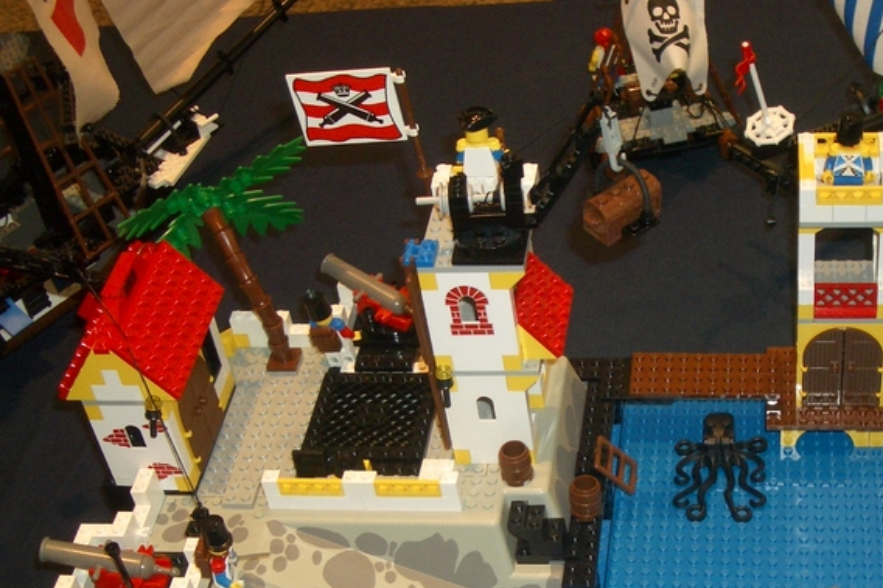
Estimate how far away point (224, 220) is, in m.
0.709
